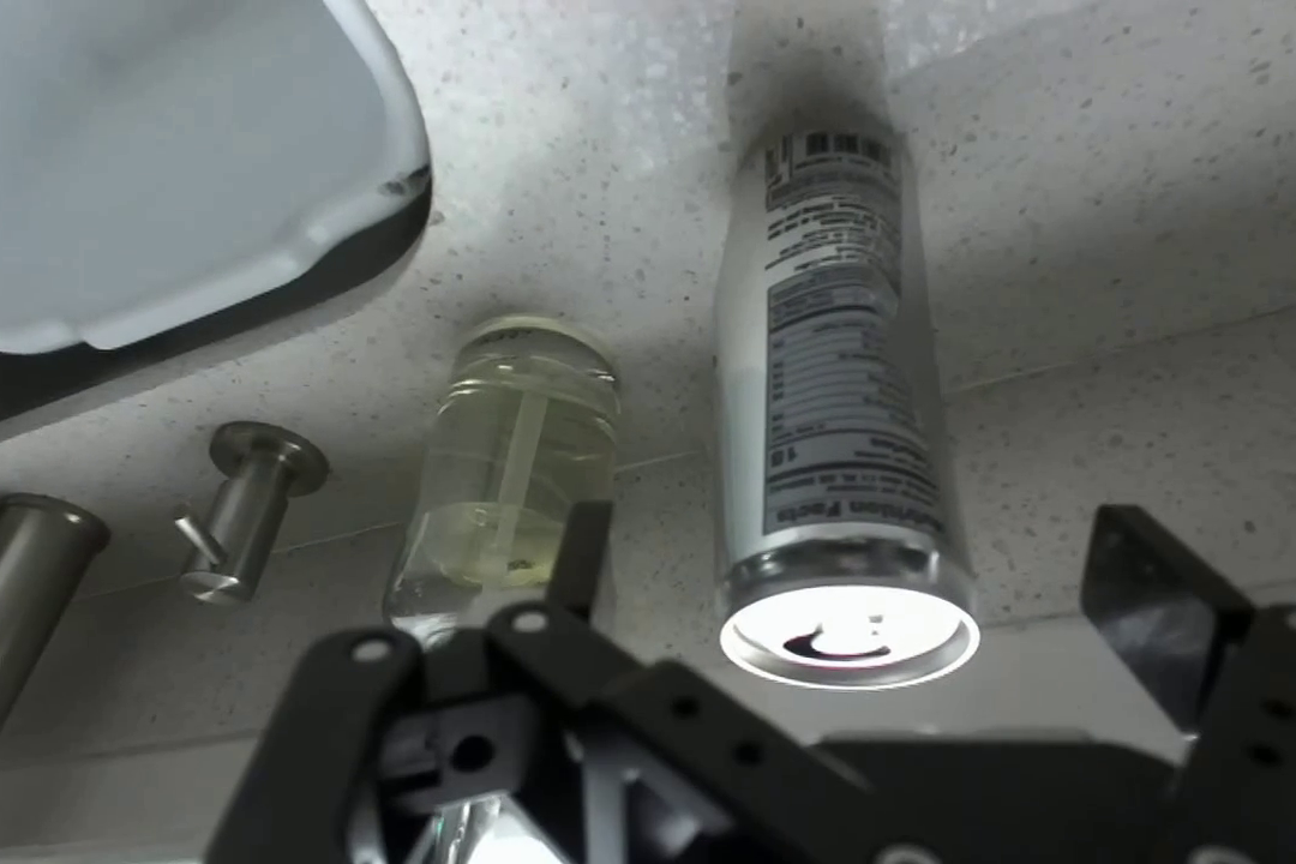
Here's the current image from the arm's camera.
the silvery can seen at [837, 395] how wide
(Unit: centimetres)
5.5
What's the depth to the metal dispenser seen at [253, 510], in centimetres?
39.3
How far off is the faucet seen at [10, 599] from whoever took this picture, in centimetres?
43.8
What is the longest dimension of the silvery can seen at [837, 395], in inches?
6.1
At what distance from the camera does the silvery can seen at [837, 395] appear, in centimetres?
19.7
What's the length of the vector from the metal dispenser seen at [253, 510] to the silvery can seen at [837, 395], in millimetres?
302
